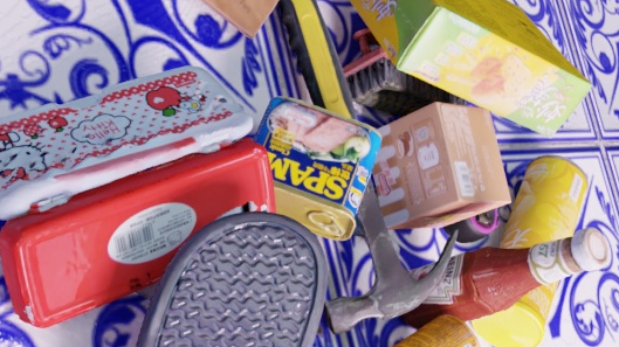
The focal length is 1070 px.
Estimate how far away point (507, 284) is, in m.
0.879
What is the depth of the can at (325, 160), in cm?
85.6
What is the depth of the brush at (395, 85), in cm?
102.4
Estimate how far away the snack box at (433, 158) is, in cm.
98.1
